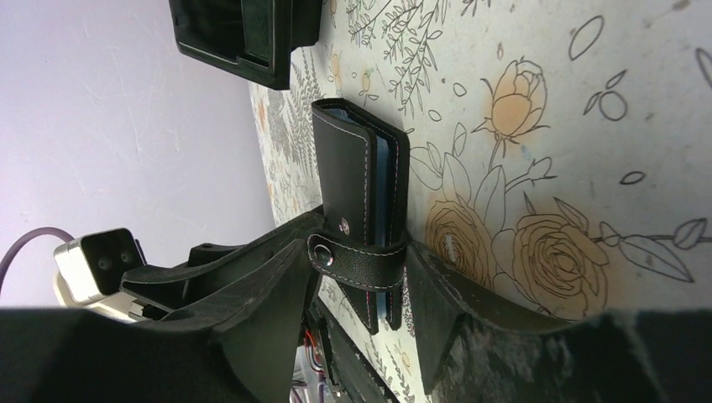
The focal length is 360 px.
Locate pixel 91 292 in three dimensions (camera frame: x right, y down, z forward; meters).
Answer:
(-0.174, 0.057, 0.234)

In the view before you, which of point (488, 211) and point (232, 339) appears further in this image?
point (488, 211)

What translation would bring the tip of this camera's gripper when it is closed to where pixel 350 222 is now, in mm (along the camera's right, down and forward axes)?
(-3, -11, 18)

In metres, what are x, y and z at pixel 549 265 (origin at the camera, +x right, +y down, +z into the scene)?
(0.046, 0.014, 0.086)

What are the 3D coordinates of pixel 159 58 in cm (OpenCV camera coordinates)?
(-36.3, -26.7, 65.2)

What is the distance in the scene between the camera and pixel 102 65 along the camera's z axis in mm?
626

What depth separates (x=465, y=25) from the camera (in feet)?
0.32

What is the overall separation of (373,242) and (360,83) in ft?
0.25

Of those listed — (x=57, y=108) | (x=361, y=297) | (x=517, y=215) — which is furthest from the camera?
(x=57, y=108)

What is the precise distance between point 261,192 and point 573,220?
0.70 metres

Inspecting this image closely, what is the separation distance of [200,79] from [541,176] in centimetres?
72.1

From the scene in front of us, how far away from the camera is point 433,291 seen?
0.316ft

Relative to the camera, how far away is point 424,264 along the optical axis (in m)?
0.12

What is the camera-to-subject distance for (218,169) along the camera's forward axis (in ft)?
2.31

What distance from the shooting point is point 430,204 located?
13.4cm

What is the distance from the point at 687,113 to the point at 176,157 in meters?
0.74

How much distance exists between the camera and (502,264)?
103mm

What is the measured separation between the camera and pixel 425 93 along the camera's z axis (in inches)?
4.80

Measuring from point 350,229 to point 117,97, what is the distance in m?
0.67

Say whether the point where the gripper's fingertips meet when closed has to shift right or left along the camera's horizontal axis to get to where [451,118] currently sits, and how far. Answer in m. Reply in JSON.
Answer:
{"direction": "right", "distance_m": 0.029}

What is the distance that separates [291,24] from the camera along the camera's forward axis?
17.8 centimetres

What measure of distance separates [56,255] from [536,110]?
29.5 centimetres

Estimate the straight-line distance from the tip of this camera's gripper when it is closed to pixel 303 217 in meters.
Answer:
0.06

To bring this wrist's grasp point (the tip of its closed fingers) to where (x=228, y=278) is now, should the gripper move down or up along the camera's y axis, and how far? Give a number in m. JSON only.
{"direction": "down", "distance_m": 0.023}

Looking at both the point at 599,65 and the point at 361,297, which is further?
the point at 361,297

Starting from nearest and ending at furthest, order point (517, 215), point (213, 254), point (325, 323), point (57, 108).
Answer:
point (517, 215) < point (213, 254) < point (325, 323) < point (57, 108)

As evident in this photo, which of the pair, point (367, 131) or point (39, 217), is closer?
point (367, 131)
